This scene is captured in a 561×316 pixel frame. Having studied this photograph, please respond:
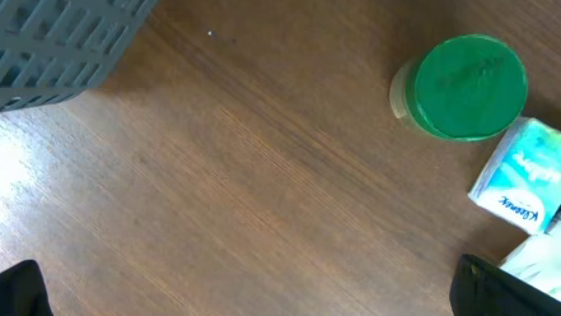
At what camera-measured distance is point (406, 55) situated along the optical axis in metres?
0.342

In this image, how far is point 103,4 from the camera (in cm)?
25.0

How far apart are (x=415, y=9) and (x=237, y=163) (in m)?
0.195

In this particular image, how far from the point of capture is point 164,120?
14.24 inches

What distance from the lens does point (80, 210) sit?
1.233 ft

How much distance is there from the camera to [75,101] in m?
0.366

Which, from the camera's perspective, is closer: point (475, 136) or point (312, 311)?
point (475, 136)

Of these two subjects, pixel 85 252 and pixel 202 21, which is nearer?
pixel 202 21

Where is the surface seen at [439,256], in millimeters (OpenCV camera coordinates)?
(130, 81, 354)

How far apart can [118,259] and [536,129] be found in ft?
1.182

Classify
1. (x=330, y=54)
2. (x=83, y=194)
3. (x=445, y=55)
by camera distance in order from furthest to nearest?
(x=83, y=194) > (x=330, y=54) > (x=445, y=55)

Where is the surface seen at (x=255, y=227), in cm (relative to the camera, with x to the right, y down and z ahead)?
(-2.3, 6.0, 36.4)

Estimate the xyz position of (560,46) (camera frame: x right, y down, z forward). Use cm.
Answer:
(21.9, -8.8, 33.2)

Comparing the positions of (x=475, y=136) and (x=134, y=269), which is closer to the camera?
(x=475, y=136)

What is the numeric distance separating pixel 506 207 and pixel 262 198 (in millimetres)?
188

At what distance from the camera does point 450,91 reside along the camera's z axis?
0.260m

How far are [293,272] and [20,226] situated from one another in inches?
10.31

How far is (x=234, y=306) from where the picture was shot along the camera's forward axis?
37.2 cm

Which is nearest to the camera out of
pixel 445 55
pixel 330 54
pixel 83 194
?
pixel 445 55

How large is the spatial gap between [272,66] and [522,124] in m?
0.197

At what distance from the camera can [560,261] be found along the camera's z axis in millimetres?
309

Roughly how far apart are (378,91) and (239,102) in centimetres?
11.7

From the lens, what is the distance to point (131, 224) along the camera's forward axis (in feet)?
1.224
